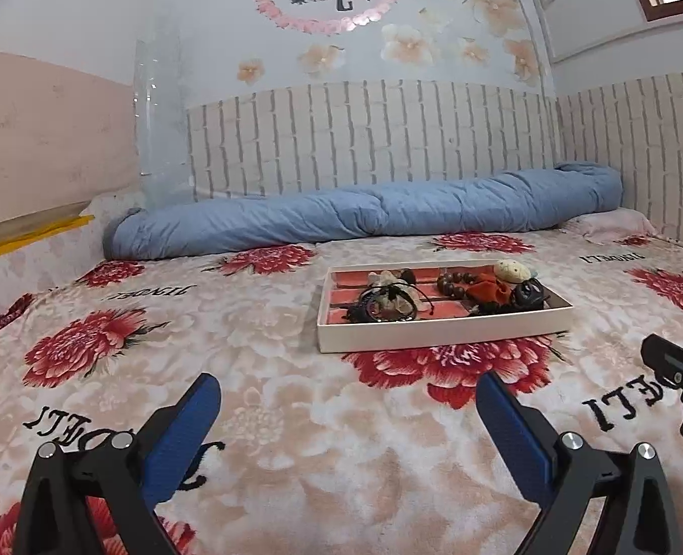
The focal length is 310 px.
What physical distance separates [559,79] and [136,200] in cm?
214.0

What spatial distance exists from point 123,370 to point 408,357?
35.2cm

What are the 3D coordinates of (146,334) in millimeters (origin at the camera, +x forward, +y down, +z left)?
(405, 85, 301)

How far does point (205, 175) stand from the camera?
4.195 feet

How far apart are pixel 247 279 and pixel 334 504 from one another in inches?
21.20

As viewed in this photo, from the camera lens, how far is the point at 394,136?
1.245 m

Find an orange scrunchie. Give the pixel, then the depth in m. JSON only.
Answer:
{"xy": [490, 288], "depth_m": 0.397}

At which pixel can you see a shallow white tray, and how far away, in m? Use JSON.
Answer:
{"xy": [442, 333], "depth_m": 0.330}

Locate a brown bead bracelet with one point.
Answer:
[450, 283]

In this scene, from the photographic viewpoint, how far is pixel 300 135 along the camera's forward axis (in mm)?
1242

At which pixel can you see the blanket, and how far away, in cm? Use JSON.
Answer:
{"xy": [296, 446], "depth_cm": 21.6}

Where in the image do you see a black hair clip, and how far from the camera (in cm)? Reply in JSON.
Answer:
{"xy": [528, 294], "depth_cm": 36.2}

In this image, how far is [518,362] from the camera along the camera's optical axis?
0.293m

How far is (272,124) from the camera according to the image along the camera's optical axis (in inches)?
48.07

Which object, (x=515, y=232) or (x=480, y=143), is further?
(x=480, y=143)

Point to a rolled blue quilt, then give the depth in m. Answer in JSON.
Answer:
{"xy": [362, 215], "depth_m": 0.914}

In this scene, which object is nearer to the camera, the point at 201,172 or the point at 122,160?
the point at 122,160

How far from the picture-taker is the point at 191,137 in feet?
3.998

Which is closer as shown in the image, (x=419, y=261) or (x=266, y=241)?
(x=419, y=261)

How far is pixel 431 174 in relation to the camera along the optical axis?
4.250ft

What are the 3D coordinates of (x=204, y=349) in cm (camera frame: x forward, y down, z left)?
(36.3, 9.1, 17.5)

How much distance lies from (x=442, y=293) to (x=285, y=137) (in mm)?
1066

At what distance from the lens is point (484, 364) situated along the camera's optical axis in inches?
11.83
